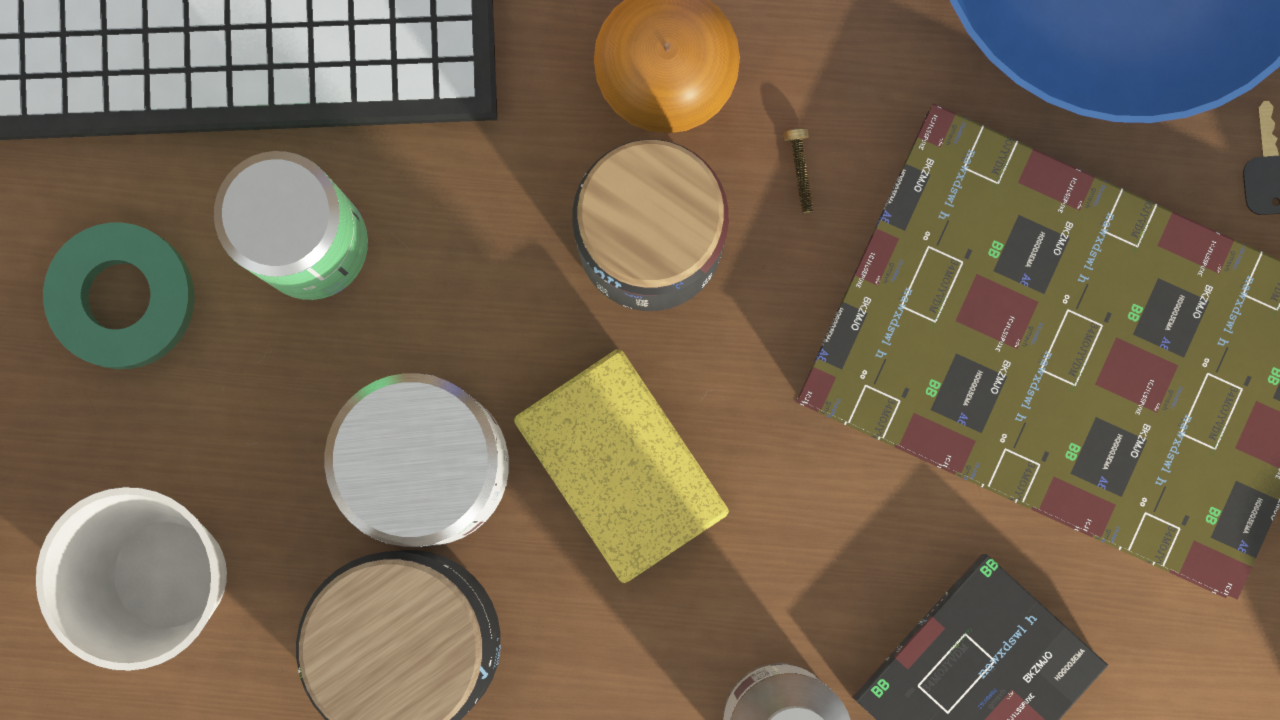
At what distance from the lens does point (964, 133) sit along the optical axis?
1341 mm

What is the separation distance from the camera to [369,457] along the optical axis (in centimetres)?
125.0

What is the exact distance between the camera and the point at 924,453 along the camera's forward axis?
1.332 meters

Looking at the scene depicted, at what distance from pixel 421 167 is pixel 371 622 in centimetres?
23.7

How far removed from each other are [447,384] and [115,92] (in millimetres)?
230

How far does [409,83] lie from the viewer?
1353 millimetres

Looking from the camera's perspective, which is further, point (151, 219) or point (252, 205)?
point (151, 219)

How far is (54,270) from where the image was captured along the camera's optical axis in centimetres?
134.6

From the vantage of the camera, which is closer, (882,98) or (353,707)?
(353,707)

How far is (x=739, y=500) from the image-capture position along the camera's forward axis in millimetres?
1359

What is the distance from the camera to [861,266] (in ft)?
4.387

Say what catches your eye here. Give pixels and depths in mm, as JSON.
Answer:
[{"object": "can", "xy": [290, 225], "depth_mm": 1232}]

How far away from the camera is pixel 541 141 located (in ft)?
4.490

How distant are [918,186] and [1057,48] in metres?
0.094

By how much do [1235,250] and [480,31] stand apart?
0.360m

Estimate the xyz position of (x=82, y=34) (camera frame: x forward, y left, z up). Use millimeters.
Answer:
(1358, 257, 150)

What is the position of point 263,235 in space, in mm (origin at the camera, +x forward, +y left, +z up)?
(1232, 158, 52)
